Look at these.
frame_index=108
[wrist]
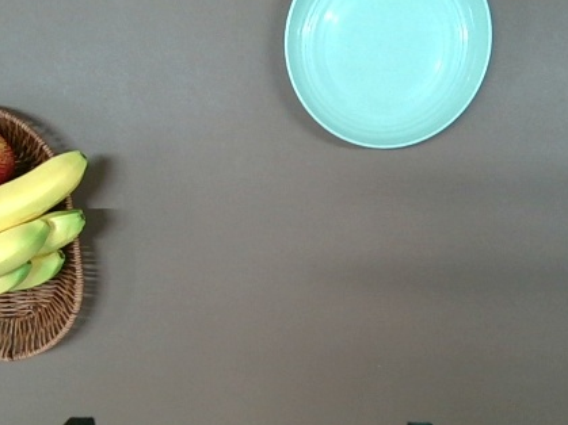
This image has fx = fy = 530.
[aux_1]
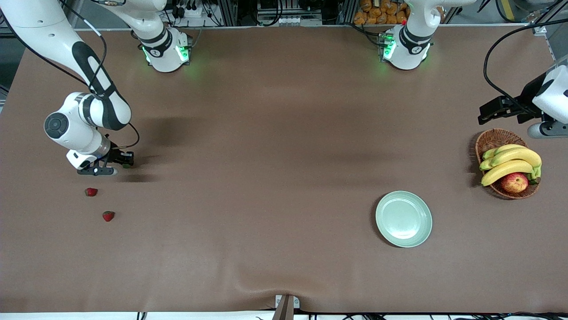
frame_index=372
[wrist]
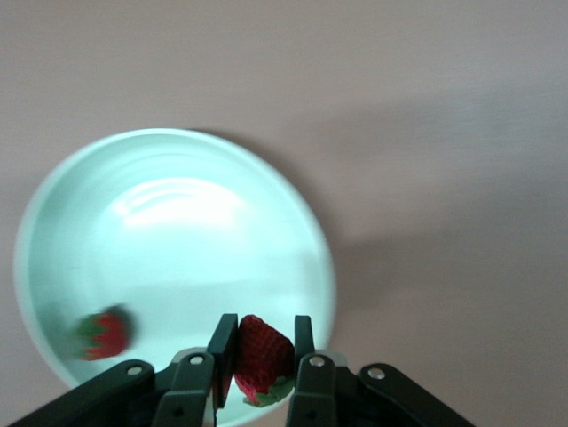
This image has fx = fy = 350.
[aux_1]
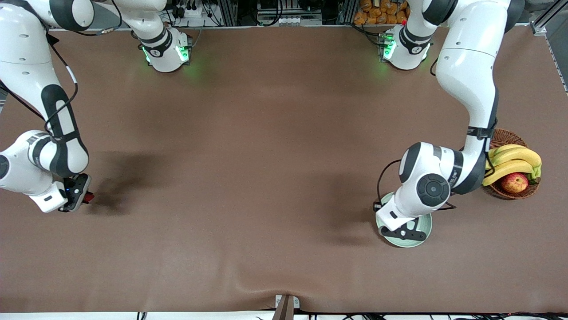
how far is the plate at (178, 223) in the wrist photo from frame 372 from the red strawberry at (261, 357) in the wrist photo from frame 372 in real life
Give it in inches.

4.8

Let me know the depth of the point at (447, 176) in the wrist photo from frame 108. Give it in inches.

22.1

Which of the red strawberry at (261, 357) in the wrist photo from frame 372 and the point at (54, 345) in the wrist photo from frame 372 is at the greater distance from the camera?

point at (54, 345) in the wrist photo from frame 372

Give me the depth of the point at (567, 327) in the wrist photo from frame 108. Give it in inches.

23.0

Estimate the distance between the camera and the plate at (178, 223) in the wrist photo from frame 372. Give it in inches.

9.0

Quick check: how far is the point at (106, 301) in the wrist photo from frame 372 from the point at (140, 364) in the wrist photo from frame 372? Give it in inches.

5.9

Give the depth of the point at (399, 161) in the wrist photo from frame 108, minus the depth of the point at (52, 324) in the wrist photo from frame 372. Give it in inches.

12.9

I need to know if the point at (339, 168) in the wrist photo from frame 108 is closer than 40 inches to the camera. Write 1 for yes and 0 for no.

1

